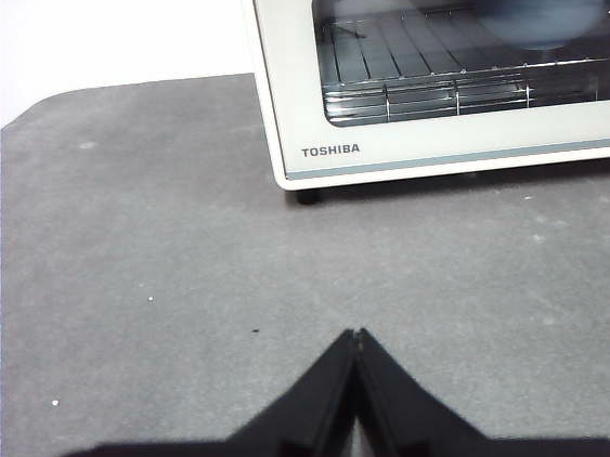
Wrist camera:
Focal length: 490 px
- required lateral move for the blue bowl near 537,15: right
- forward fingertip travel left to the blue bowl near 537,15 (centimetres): 22.8
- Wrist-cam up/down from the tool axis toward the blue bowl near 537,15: up
